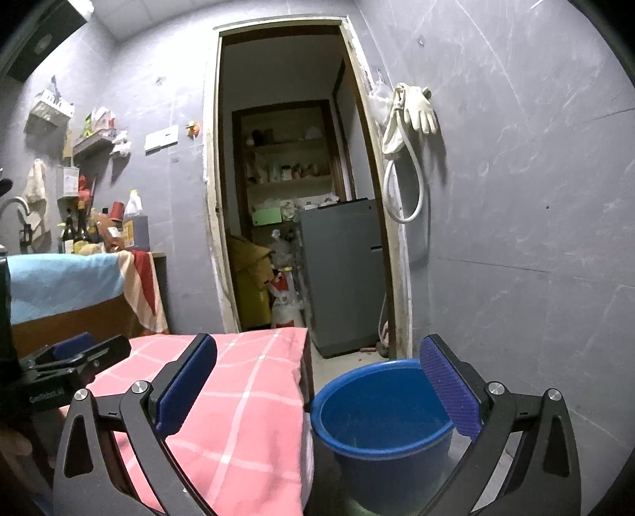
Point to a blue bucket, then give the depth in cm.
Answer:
(381, 432), 45.6 cm

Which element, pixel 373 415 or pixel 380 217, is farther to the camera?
pixel 380 217

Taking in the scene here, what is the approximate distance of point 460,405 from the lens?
6.7 centimetres

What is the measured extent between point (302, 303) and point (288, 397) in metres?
1.570

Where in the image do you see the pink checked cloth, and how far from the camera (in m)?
(246,412), 0.249 m

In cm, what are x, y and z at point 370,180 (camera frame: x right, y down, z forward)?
(37.3, -57.6, 156.9)

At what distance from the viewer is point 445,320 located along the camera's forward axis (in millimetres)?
836

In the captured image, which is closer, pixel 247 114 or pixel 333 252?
pixel 333 252

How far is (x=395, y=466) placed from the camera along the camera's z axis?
0.229 meters

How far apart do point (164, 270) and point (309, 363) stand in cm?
69.1

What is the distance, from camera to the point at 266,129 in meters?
2.073

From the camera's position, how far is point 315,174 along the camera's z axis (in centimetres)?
213.2

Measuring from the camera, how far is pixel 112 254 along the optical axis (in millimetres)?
512

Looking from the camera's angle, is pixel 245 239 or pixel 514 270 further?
pixel 245 239

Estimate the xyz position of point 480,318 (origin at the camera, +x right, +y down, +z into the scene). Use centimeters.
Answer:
(51.6, 16.6, 62.4)

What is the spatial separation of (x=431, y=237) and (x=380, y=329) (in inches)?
25.78

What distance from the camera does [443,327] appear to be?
0.854 m

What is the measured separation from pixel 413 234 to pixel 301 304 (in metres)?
1.133

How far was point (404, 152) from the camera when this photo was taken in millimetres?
844
